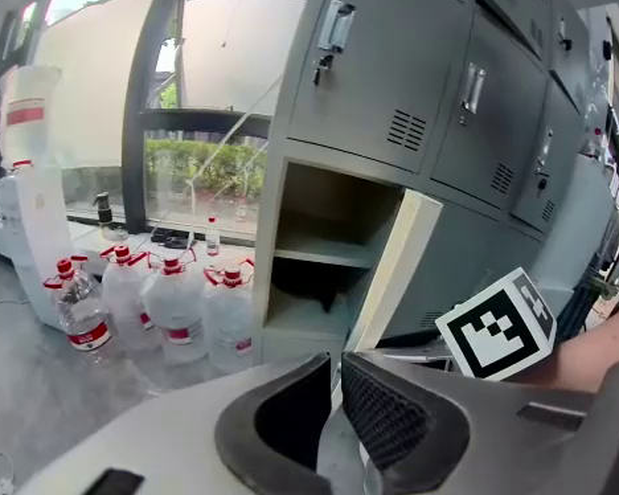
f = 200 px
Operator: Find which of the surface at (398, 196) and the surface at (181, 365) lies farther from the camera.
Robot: surface at (181, 365)
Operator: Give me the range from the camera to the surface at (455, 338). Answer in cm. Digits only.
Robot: 11.6
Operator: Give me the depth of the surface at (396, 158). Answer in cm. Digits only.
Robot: 34.0
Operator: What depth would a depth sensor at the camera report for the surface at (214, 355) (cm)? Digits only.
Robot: 79.3
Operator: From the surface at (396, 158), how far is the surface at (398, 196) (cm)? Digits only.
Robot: 8.6
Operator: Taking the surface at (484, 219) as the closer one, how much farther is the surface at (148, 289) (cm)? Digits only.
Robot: 26.9
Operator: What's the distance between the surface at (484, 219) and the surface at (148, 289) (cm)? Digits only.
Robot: 111.8
